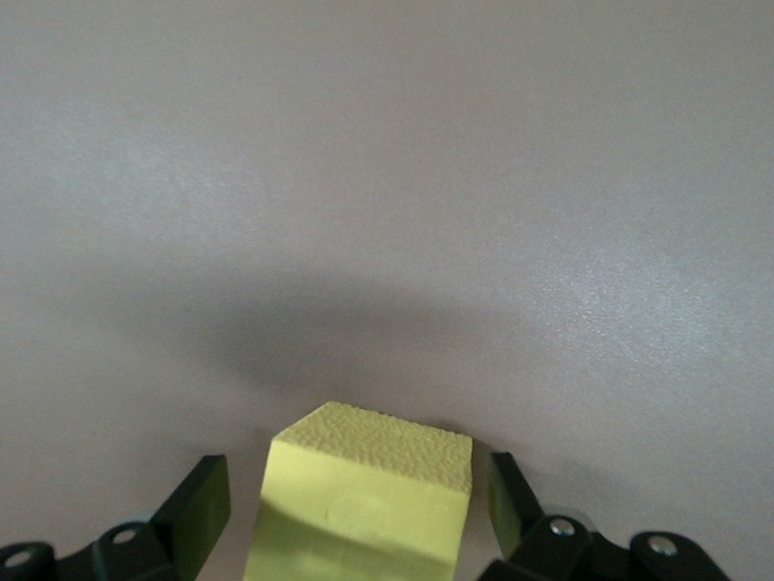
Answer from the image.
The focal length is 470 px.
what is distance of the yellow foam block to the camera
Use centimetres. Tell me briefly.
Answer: Around 12.7 centimetres.
